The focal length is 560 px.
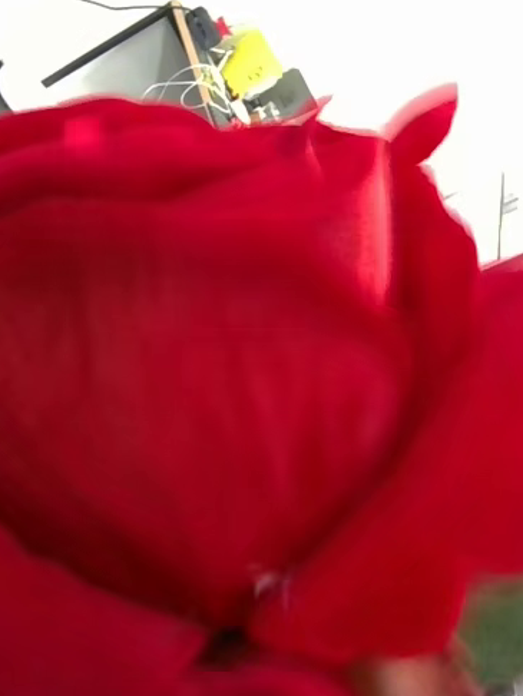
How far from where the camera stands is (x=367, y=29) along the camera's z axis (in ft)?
7.527

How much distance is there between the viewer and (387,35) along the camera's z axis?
2.345 m

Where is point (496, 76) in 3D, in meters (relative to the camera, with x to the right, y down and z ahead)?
(1.217, -1.408, 2.759)

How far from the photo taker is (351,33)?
2292mm

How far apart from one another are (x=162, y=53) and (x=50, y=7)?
44.8 cm

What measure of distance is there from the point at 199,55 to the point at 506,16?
4.844ft

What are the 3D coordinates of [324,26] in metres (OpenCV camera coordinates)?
(0.261, -1.341, 2.228)

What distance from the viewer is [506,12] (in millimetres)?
2368

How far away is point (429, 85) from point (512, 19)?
1.519ft

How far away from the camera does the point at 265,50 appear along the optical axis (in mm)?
2179

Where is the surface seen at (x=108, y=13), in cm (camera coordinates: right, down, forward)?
(-55.4, -120.8, 194.5)

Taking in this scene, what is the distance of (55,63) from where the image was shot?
2.104 meters

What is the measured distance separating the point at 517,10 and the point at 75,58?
1.940 m

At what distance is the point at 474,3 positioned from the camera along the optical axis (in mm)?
2280

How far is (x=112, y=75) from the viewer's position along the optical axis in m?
2.215

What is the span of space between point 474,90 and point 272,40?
123.7cm

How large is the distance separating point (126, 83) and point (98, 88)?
0.387 feet

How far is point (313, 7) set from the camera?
212.9cm
